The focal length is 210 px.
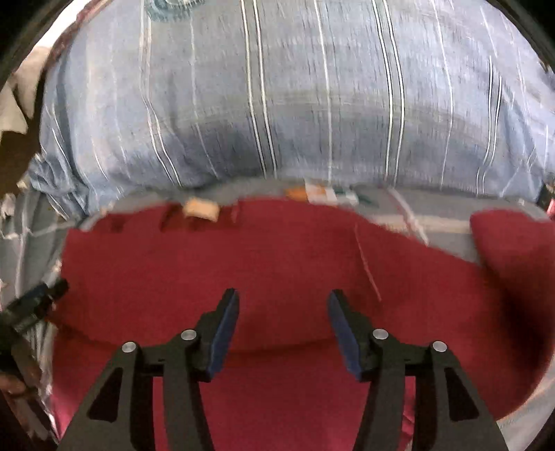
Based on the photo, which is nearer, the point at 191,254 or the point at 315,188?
the point at 191,254

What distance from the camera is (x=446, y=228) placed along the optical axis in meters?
0.17

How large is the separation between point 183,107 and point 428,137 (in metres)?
0.30

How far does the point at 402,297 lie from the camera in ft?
0.43

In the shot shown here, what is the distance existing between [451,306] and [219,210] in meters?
0.23

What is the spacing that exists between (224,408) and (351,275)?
0.12m

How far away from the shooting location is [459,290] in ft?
0.40

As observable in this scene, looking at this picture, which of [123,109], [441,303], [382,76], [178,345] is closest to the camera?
[178,345]

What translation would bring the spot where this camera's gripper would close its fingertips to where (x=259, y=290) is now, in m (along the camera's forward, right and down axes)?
(0.024, -0.017, 0.004)

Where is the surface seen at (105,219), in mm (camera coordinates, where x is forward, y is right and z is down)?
(235, -257, -25)

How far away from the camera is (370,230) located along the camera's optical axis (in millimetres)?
169

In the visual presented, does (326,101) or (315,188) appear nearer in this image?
(326,101)

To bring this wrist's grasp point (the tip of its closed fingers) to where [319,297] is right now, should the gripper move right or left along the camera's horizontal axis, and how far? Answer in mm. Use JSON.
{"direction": "right", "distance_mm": 26}

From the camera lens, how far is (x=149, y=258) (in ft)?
0.61

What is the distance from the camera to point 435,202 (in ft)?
0.67

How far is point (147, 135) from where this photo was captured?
234 millimetres

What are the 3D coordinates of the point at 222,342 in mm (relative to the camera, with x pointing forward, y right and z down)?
(80, -25, 45)

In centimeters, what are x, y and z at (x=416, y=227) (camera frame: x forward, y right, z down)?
(17.9, 13.2, -0.9)

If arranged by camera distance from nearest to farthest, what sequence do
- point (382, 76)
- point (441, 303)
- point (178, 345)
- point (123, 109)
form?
point (178, 345)
point (441, 303)
point (382, 76)
point (123, 109)

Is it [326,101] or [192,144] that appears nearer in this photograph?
[326,101]

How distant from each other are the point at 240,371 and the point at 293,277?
77 mm

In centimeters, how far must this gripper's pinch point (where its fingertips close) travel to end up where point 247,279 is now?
4.2

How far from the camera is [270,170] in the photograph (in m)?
0.26

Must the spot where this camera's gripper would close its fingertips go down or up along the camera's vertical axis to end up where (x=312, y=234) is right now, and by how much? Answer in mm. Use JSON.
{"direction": "up", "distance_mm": 38}

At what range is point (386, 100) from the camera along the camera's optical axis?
18.1cm

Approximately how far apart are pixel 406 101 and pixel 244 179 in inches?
8.90
